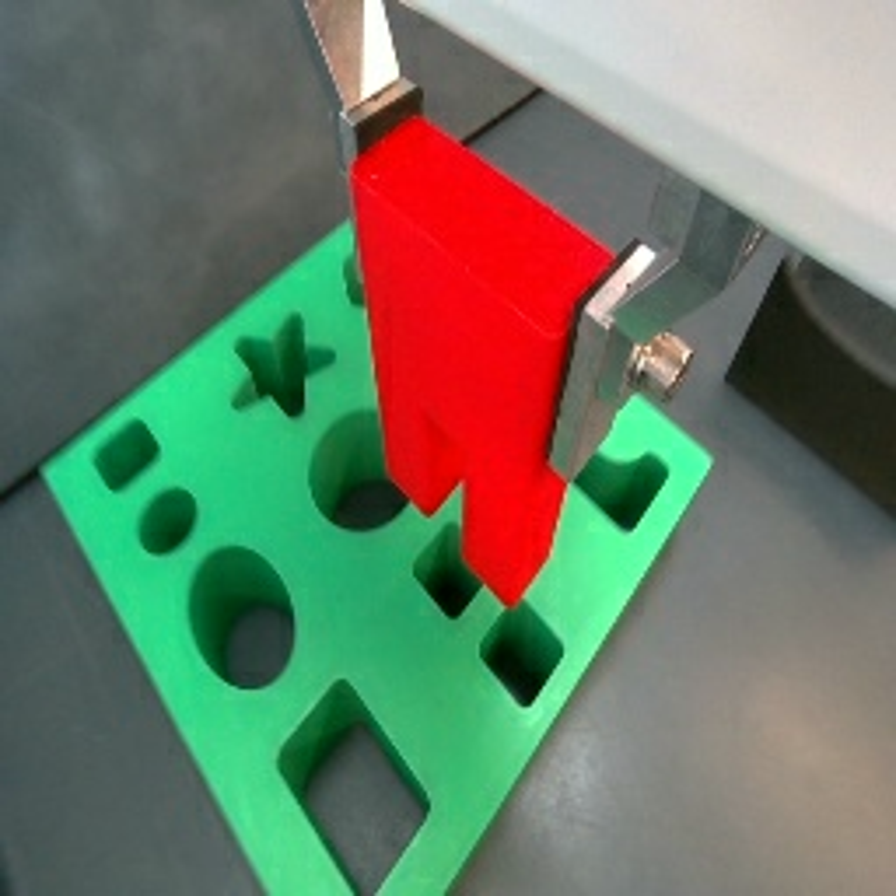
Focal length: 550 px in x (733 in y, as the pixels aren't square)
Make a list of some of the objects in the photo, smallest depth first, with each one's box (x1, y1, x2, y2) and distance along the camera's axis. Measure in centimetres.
1. green shape sorting board: [42, 228, 710, 896]; 25.7 cm
2. black plastic part: [728, 262, 896, 514]; 29.2 cm

